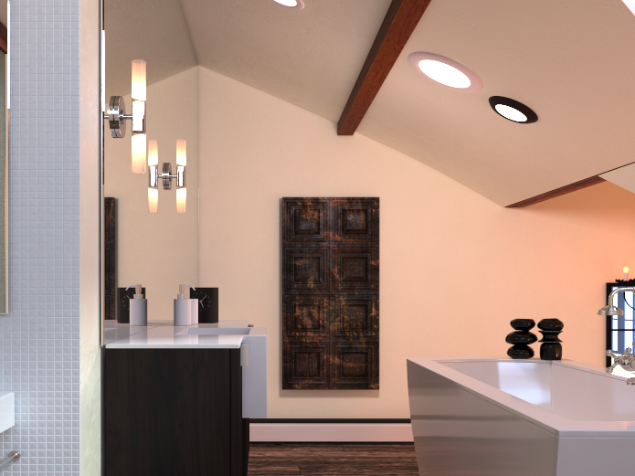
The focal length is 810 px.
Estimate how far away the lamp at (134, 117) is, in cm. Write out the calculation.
Edge pixels: (133, 59), (134, 173)
True size ≈ 33.5 cm
Apparent size = √((134 − 133)² + (173 − 59)²) = 114 px
Depth = focal length × true size ÷ apparent size = 810 × 33.5 ÷ 114 = 238.0 cm
